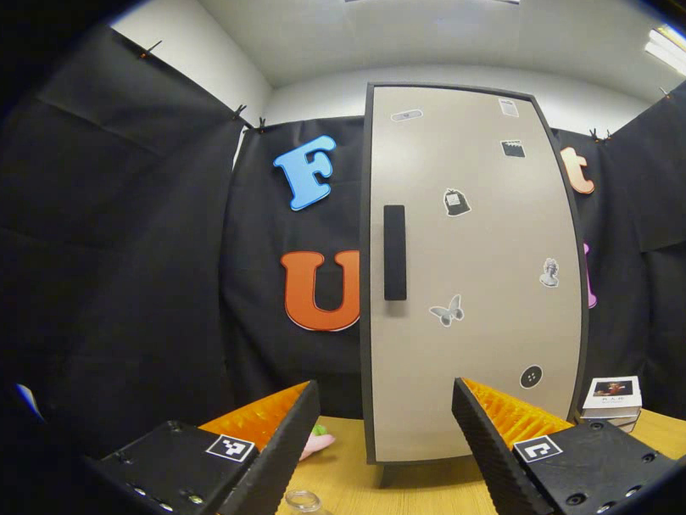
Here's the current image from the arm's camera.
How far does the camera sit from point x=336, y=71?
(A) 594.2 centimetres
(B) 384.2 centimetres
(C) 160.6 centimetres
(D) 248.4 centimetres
C
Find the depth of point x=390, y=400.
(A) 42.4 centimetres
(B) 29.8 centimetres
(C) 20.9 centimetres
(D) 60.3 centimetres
B
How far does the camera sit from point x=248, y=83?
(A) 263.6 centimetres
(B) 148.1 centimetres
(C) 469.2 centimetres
B
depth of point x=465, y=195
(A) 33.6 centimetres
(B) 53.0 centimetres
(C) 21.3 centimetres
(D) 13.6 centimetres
A
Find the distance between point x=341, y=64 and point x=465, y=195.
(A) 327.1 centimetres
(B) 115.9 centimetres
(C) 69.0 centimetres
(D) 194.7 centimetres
D
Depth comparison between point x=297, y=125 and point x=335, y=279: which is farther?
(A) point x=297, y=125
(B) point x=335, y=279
A
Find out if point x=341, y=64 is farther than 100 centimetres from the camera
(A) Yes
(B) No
A
